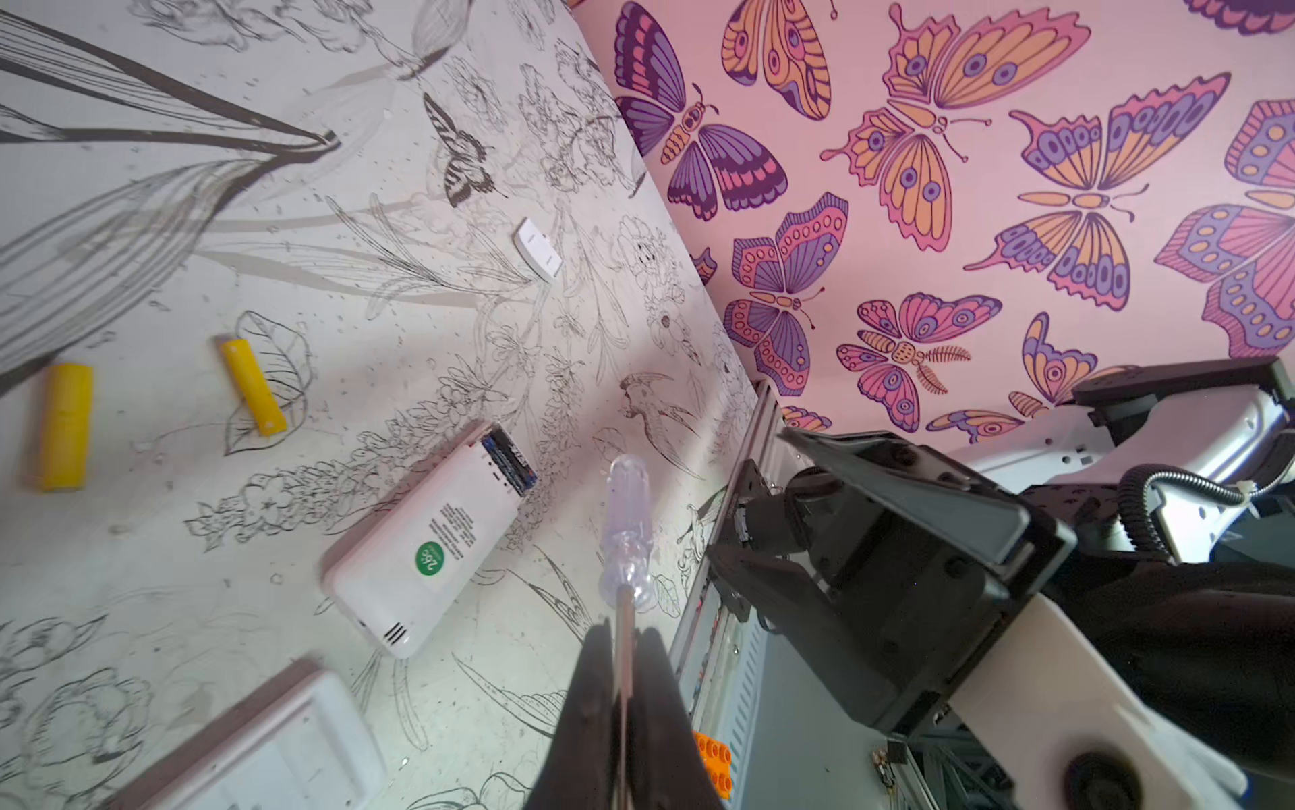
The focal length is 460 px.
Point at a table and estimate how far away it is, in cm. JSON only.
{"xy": [176, 561], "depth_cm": 17.6}
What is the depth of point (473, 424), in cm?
30.1
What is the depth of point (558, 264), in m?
0.42
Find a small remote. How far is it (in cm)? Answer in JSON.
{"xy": [428, 546], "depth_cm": 23.6}
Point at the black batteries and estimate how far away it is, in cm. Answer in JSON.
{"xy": [510, 458], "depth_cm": 29.8}
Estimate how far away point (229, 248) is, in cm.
22.1
